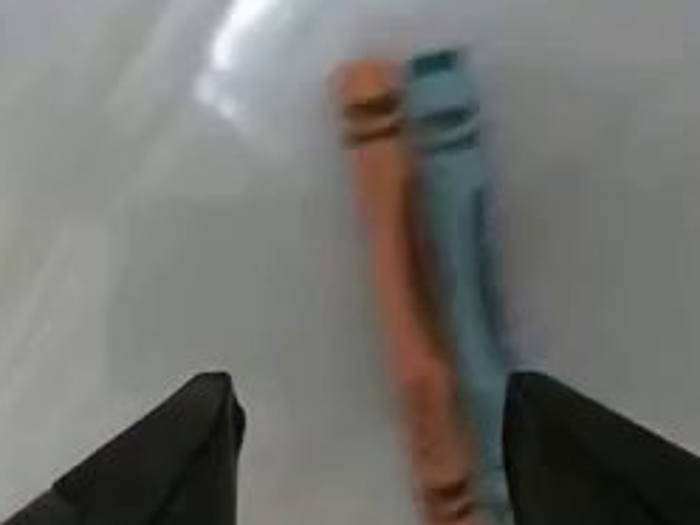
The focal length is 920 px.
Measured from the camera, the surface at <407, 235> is 0.133 metres away.
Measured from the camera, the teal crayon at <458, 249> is 0.132 metres away.
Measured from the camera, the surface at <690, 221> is 0.136 metres away.
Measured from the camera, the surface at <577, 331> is 0.138 metres away.
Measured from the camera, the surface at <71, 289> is 0.138 metres away.
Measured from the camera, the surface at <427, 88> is 0.130 metres away.
